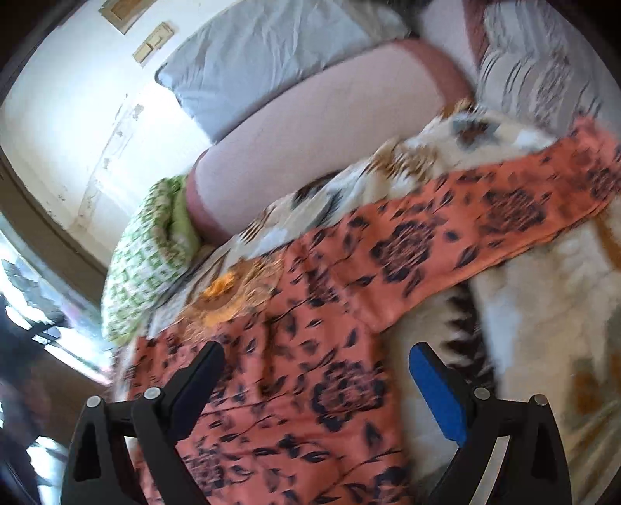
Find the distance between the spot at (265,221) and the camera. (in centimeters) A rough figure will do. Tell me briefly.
48 centimetres from the camera.

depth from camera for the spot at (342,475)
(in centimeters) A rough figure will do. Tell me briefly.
Depth: 12 centimetres.

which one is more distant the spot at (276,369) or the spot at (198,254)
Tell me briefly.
The spot at (198,254) lies farther out.

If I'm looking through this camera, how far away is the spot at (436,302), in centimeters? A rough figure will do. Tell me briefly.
The camera is 19 centimetres from the spot at (436,302).

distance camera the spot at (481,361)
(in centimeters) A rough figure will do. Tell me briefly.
13 centimetres from the camera.

